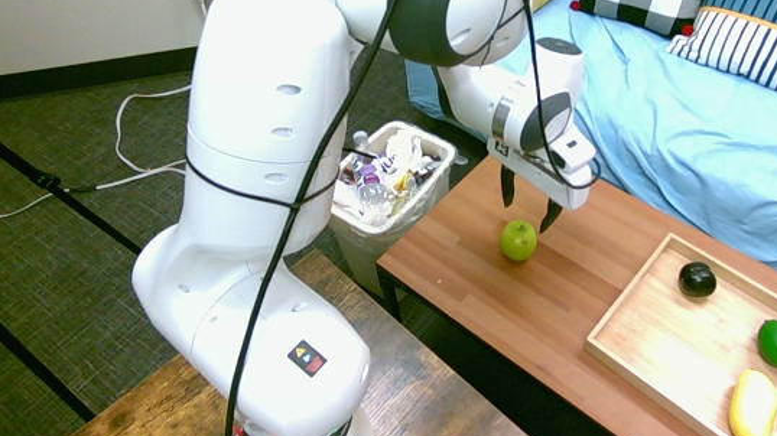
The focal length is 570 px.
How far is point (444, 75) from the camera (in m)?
0.76
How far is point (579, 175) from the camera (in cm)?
88.3
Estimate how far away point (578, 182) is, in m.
0.88
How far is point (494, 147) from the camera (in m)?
1.00
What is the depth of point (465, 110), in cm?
81.0
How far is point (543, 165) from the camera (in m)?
0.93
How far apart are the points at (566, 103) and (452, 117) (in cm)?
16.7
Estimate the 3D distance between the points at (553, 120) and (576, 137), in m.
0.13
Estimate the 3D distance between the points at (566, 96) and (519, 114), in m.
0.08
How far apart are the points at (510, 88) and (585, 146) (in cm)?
18.2
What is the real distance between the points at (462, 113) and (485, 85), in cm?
5.4
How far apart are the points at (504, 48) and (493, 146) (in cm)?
42.5
